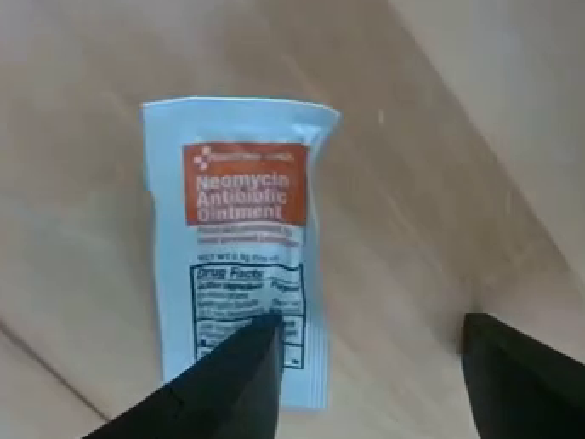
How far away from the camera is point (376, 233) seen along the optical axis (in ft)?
0.333

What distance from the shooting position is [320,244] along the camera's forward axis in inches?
4.04

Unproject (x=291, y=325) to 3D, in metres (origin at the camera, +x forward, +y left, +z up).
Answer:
(0.108, 0.000, -0.021)

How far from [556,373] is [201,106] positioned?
0.070 metres

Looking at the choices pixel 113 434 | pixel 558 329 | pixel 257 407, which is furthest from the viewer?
pixel 558 329

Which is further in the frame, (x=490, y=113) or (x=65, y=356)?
(x=65, y=356)

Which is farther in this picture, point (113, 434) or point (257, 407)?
point (257, 407)

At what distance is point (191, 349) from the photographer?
0.365ft

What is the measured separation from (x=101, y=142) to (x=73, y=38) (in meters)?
0.017

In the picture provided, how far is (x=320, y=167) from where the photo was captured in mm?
98

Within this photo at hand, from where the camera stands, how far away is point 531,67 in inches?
3.55

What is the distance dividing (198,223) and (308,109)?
0.029m

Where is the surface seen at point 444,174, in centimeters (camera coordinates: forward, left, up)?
(9.7, -2.7, 0.8)

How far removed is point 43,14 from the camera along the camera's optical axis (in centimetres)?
9.2

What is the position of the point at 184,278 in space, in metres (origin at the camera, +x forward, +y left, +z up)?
(0.106, 0.020, -0.011)

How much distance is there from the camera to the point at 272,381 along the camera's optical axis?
0.096 metres

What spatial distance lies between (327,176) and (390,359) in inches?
1.59

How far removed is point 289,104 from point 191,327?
0.047 metres

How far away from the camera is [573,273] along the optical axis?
0.102 metres

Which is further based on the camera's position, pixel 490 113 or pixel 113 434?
pixel 490 113

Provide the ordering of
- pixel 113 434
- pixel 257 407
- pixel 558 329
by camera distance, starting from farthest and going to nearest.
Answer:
pixel 558 329 > pixel 257 407 > pixel 113 434

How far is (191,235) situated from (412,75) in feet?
0.158

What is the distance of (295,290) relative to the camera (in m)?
0.106
